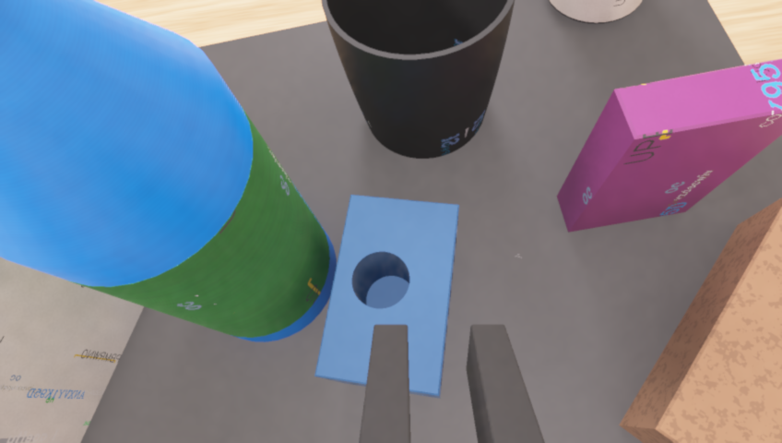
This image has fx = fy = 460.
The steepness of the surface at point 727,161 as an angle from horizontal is 90 degrees.
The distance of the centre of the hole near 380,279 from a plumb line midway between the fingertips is 3.3 centimetres.
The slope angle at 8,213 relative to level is 61 degrees.
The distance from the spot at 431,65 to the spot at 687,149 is 8.8 centimetres.
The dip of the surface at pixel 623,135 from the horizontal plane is 90 degrees.
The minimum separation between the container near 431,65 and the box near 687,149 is 4.5 centimetres.
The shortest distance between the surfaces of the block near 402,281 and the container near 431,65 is 4.1 centimetres.
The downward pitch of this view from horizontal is 67 degrees.
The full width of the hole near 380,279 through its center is 2.0 centimetres.
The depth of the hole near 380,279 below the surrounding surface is 3.3 centimetres.
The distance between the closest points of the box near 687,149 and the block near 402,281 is 5.1 centimetres.
